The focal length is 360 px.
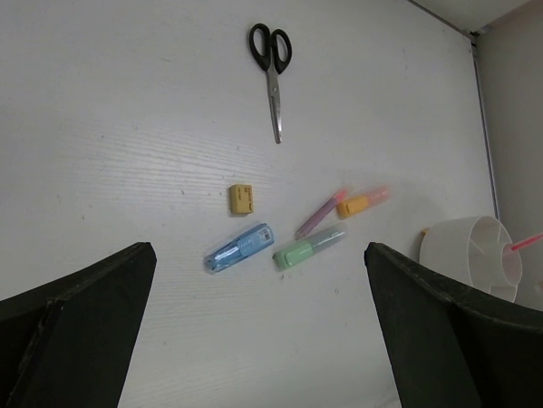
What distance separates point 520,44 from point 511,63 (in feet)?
0.13

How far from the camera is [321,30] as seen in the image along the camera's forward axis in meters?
0.53

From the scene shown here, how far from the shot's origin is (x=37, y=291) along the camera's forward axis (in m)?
0.09

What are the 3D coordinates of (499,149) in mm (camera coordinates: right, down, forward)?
(524, -126, 808)

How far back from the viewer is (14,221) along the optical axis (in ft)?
0.95

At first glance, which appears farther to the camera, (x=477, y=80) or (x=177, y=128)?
(x=477, y=80)

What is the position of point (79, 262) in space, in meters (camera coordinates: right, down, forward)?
(-0.169, 0.051, 0.309)

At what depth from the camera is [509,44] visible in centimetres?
80.6

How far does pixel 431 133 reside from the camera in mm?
655

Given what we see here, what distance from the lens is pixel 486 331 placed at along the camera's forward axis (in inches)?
2.62

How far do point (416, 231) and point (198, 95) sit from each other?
1.326ft

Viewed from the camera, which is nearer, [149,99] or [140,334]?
[140,334]

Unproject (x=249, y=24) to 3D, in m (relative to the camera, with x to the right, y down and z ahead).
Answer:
(-0.028, -0.232, 0.460)

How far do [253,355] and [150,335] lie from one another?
0.383 feet

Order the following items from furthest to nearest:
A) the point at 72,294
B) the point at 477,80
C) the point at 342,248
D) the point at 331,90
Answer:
the point at 477,80
the point at 331,90
the point at 342,248
the point at 72,294

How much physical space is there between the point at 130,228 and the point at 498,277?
0.49 meters

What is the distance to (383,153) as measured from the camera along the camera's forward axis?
0.57 metres

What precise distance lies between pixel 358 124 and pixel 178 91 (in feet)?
0.93

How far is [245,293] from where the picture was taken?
0.39 m

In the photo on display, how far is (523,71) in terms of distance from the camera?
2.553 feet

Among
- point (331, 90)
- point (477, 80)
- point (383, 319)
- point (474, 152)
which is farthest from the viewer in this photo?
point (477, 80)

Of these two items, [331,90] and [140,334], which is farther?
[331,90]

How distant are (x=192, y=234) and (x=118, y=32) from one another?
0.22 m
